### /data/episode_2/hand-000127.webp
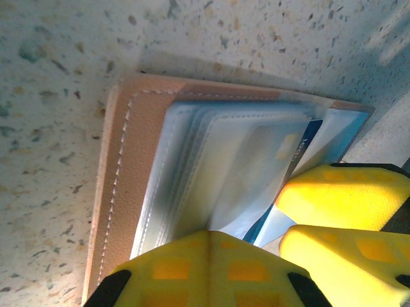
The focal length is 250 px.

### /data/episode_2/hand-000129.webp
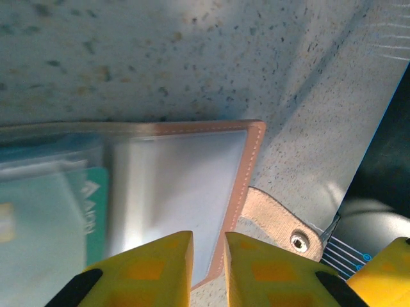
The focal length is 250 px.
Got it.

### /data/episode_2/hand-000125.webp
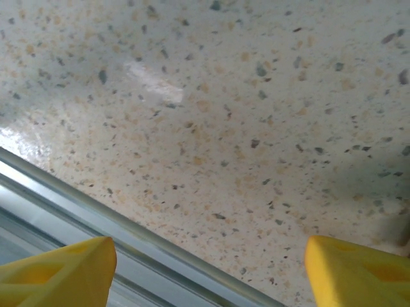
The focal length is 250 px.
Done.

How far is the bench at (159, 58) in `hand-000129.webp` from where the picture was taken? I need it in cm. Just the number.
8.4
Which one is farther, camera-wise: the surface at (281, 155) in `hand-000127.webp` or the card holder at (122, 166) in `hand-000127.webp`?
surface at (281, 155) in `hand-000127.webp`
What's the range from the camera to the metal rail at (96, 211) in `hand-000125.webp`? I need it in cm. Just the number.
12.6
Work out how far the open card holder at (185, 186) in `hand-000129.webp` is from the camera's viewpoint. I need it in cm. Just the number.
10.2
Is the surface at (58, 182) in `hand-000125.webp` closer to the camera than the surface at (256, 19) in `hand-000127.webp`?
No.
